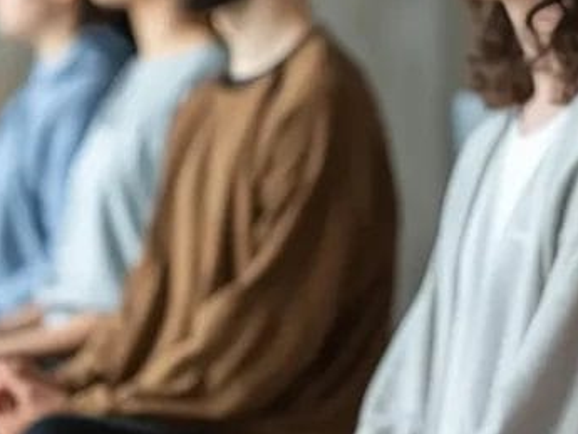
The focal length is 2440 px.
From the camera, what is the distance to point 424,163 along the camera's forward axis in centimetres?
623

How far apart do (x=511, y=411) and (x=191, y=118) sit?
0.86m

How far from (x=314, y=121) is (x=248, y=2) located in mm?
150

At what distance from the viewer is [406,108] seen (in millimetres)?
6212

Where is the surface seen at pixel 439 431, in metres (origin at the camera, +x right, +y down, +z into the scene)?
(0.14, 0.20, 2.32)

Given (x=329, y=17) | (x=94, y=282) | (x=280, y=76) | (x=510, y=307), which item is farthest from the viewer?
(x=329, y=17)

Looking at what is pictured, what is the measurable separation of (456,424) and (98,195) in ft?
3.70

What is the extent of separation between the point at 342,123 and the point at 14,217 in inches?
51.5

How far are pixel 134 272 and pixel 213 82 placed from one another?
249 mm

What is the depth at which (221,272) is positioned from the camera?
2.78m

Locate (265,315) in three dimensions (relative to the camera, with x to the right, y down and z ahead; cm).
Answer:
(-3, 11, 272)

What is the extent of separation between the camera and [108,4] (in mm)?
3820

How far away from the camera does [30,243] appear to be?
3.91 meters

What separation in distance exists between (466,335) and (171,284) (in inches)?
25.8

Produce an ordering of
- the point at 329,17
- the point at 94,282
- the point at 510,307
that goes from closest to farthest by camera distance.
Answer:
the point at 510,307 < the point at 94,282 < the point at 329,17

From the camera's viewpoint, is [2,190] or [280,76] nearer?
[280,76]

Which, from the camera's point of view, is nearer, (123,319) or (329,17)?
(123,319)

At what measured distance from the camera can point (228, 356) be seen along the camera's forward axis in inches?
107

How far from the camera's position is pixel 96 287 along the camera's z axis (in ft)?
10.7

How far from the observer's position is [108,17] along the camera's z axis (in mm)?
4012

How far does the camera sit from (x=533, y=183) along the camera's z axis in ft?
7.28

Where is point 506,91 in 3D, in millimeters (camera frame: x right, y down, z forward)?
(212, -122, 2376)

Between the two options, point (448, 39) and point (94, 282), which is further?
point (448, 39)
